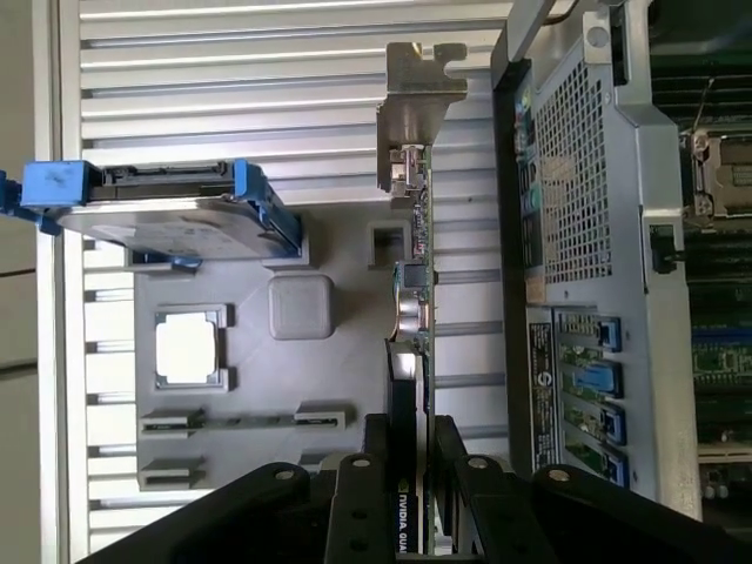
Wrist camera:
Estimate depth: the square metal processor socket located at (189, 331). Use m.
0.332 m
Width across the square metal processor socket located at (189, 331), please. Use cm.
4.7 cm
